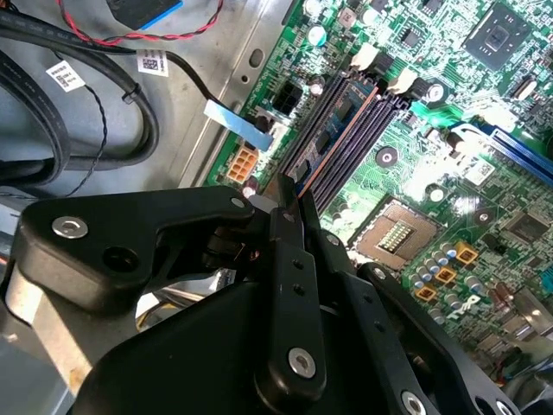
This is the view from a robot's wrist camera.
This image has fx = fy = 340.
[request] Do you think the ram at pixel 332,118 or the spot at 347,195 is closer to the camera? Tell me briefly.
[reply] The ram at pixel 332,118, by the look of it.
[request] Please report the distance between the lens and the spot at 173,142. Tell me briefly.
[reply] Roughly 19.8 cm.
[request] Compared with the spot at 289,100, is the spot at 422,322 farther from the camera? True or false?
[reply] False
[request] What's the z-distance of the spot at 453,85 from the camera? Tell me briefly.
[reply] Close to 16.8 cm.
